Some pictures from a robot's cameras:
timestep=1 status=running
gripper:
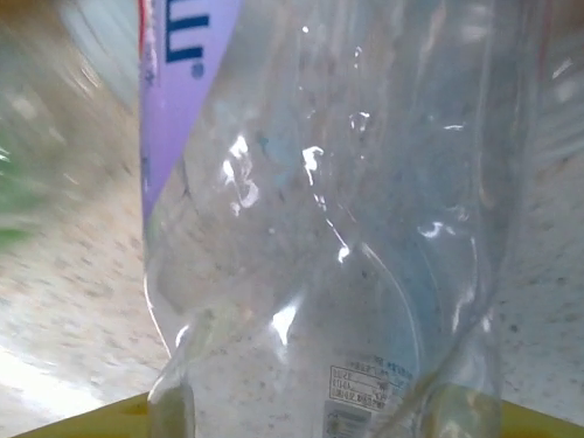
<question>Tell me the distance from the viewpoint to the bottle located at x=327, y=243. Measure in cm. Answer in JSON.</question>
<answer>{"result_cm": 16.2}</answer>
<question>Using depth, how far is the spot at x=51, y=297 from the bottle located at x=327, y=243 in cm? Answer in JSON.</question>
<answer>{"result_cm": 9.8}</answer>
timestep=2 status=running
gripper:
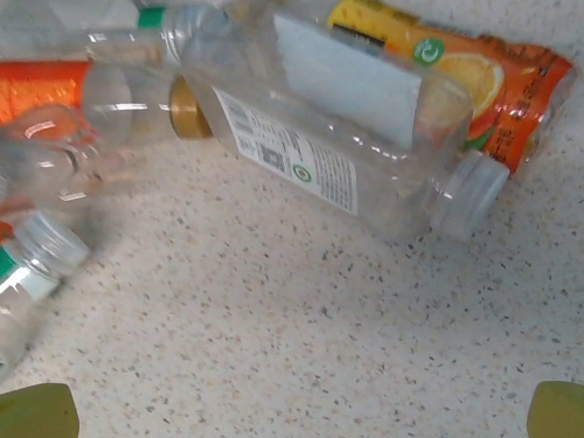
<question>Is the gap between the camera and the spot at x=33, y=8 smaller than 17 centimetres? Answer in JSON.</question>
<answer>{"result": false}</answer>
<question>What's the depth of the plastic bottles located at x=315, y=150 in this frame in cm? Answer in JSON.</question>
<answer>{"result_cm": 21.8}</answer>
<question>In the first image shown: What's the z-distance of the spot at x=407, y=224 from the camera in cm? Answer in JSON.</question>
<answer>{"result_cm": 16.3}</answer>
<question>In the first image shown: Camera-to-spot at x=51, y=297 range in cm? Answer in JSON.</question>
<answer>{"result_cm": 15.8}</answer>
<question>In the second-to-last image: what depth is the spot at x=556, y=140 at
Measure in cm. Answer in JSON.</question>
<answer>{"result_cm": 16.6}</answer>
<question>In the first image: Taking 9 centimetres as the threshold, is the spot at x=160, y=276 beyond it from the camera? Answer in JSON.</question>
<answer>{"result": true}</answer>
